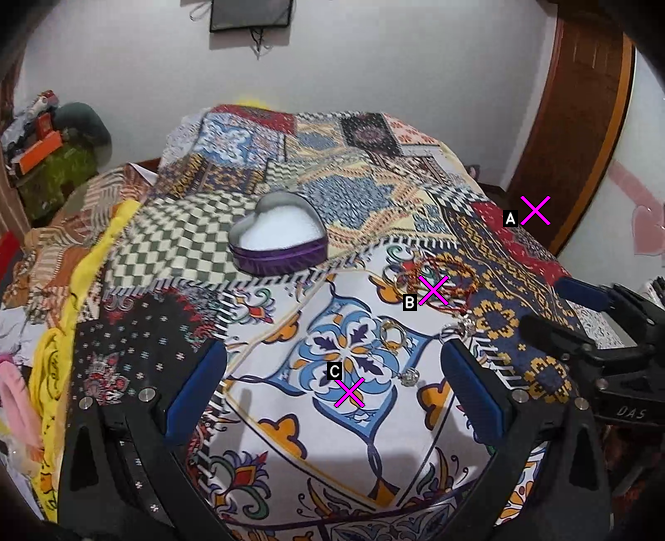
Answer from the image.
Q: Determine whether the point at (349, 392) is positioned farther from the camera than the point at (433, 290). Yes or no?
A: No.
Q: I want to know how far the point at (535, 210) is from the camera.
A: I'd estimate 1448 mm.
